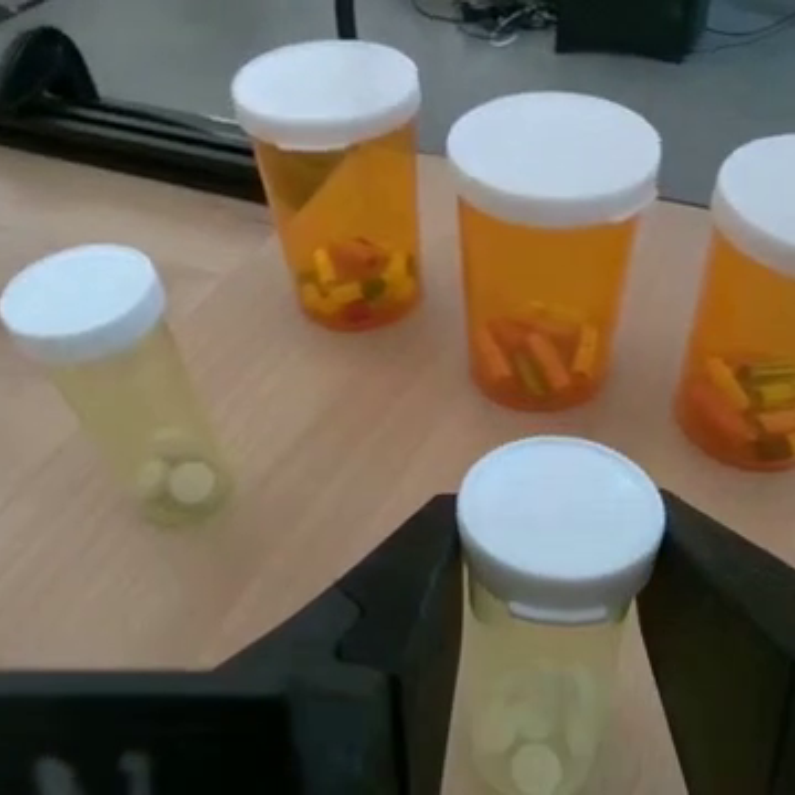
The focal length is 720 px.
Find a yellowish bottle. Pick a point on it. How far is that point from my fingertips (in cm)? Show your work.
Where the fingertips would meet: at (550, 522), depth ~ 10.9 cm
Yellowish bottle: at (82, 299), depth ~ 13.1 cm
Ahead = object depth - fingertip depth = 13.1 - 10.9 = 2.2 cm
Right of the fingertips ~ -8.4 cm
Down from the fingertips ~ -3.7 cm
Total distance = sqrt(ahead**2 + right**2 + down**2) = sqrt(2.2**2 + (-8.4)**2 + (-3.7)**2) = 9.4 cm
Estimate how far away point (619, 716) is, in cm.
14.2
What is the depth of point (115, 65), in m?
2.38
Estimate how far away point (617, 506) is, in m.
0.09
